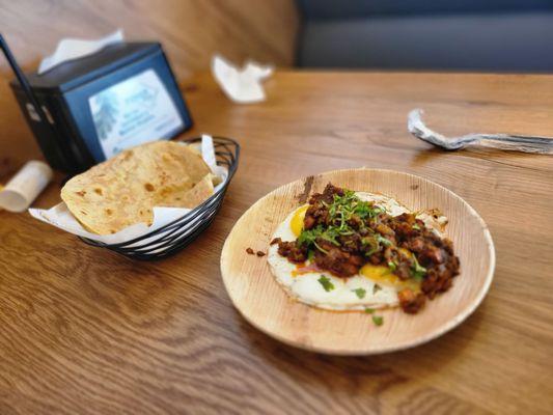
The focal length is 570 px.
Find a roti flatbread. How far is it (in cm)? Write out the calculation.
Pixel: (137, 186)
Opposite edges: (67, 206), (206, 165)
Span in the image = sqrt((206 - 67)**2 + (206 - 165)**2) = 145 px
Actual span ~ 17.1 cm
Distance from the camera = focal length * actual span / span in the image = 570 * 17.1 / 145 = 67.2 cm
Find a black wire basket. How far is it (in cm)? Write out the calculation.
Pixel: (189, 220)
Opposite edges: (131, 257), (239, 156)
Span in the image = sqrt((239 - 131)**2 + (257 - 156)**2) = 148 px
Actual span ~ 15.5 cm
Distance from the camera = focal length * actual span / span in the image = 570 * 15.5 / 148 = 59.7 cm
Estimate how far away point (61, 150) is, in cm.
78.5
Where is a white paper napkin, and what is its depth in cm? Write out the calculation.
Pixel: (133, 230)
Opposite edges: (35, 218), (226, 178)
Span in the image = sqrt((226 - 35)**2 + (218 - 178)**2) = 195 px
Actual span ~ 20.0 cm
Distance from the camera = focal length * actual span / span in the image = 570 * 20.0 / 195 = 58.5 cm
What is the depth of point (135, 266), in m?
0.624
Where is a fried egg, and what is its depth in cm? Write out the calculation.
Pixel: (330, 284)
Opposite edges: (268, 259), (418, 285)
Span in the image = sqrt((418 - 268)**2 + (285 - 259)**2) = 152 px
Actual span ~ 13.8 cm
Distance from the camera = focal length * actual span / span in the image = 570 * 13.8 / 152 = 51.8 cm
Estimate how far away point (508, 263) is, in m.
0.528
